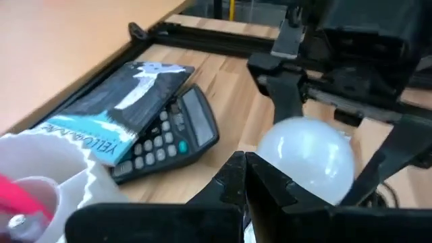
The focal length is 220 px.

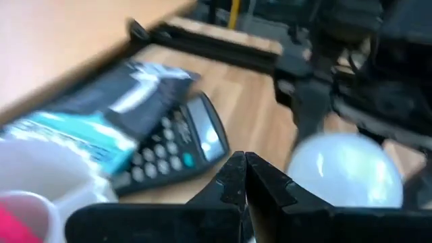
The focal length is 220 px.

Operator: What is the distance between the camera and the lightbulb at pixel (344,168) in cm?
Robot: about 11.8 cm
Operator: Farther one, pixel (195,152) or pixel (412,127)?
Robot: pixel (195,152)
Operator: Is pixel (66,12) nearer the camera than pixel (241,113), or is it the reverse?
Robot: pixel (241,113)
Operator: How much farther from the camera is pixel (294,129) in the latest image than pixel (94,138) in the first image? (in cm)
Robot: 6.2 cm
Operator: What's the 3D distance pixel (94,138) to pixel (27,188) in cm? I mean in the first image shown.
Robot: about 12.1 cm
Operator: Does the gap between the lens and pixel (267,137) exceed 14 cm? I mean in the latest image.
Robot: yes
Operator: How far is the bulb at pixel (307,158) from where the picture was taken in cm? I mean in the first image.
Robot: about 11.9 cm
